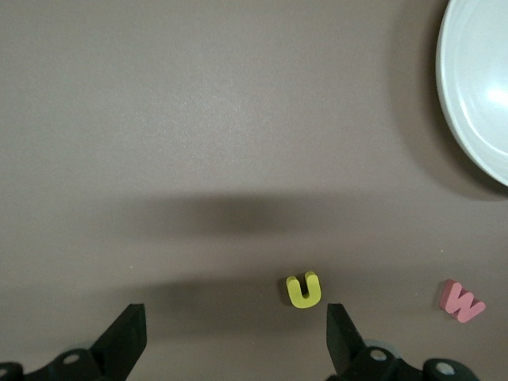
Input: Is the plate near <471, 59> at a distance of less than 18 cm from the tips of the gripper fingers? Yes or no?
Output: no
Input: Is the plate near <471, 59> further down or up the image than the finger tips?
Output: up
